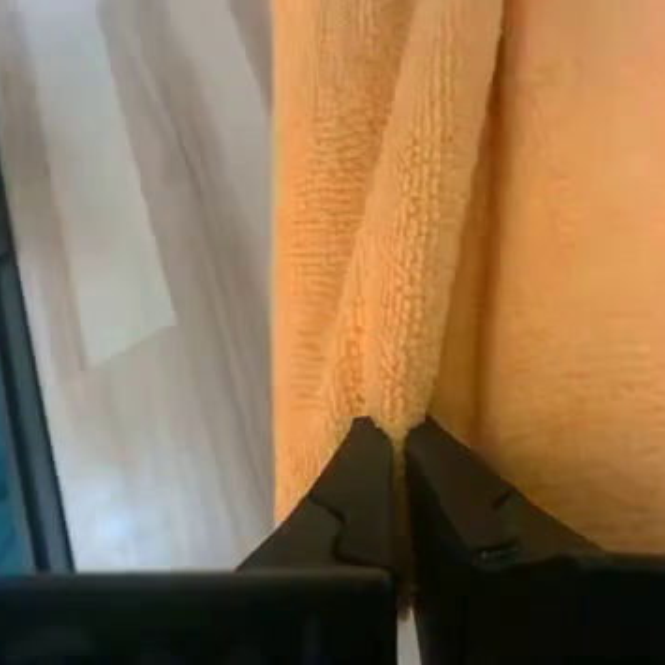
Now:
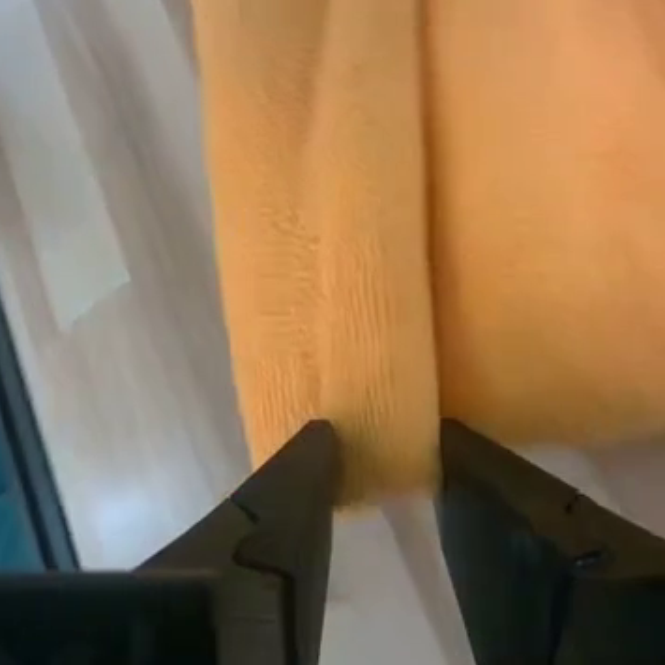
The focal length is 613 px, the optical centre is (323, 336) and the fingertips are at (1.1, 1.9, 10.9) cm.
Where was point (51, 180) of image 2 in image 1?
[98, 206]
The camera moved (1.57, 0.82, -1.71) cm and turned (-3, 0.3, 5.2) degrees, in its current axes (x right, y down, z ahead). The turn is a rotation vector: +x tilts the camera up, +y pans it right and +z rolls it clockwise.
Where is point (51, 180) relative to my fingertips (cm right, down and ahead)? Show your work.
Same point in image 1: (98, 206)
Lens distortion: small
Corrected for the turn = (98, 206) rotated by (3, -0.3, -5.2) degrees = (79, 193)
Shift in x = 79 - 51 = 28 px
Pixels from centre = 79 - 323 = -244 px
Depth = (focal length * move right - pixels from centre * move ahead) / shift = (613 * 1.57 - (-244) * (-1.71)) / 28 = (962.41 - 417.24) / 28 = 545.17 / 28 = 19.5 cm
Right of the camera = (x - centre x) * depth / focal length = (51 - 323) * 19.5 / 613 = -8.7 cm
Down from the camera = (y - centre y) * depth / focal length = (180 - 336) * 19.5 / 613 = -5.0 cm
From the fingertips = (right, down, depth) - fingertips = (-8.7, -5.0, 19.5) - (1.1, 1.9, 10.9) = (-9.8, -6.9, 8.6) cm
Between the fingers? no
